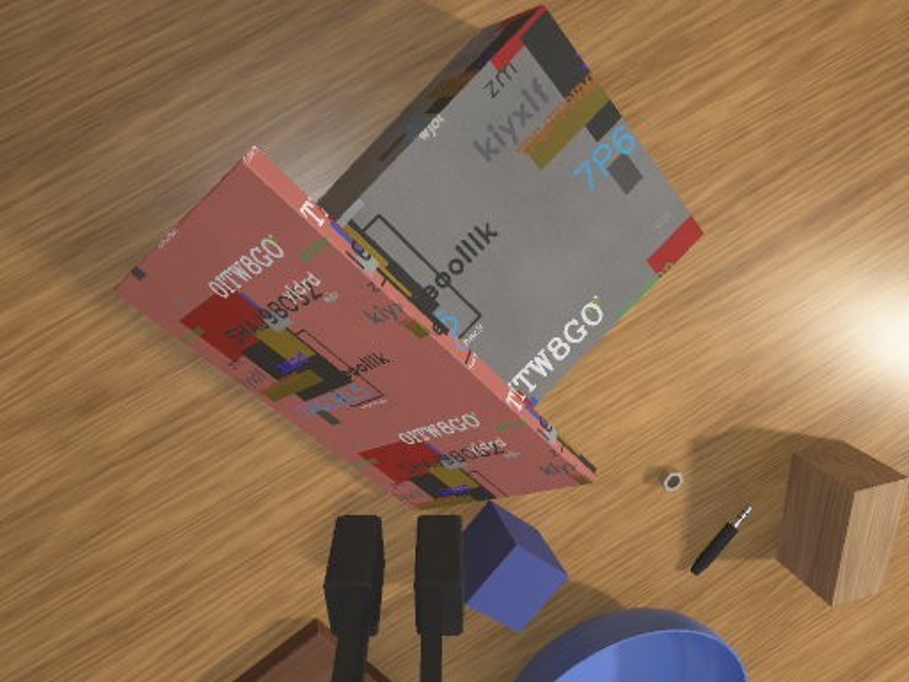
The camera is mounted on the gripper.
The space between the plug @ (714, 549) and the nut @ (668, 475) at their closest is 5 centimetres.
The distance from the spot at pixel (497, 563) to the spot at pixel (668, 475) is 10 centimetres.
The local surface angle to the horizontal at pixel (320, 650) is 1 degree.
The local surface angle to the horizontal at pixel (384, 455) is 44 degrees.
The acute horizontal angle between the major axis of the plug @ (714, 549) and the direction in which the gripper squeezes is 51 degrees.
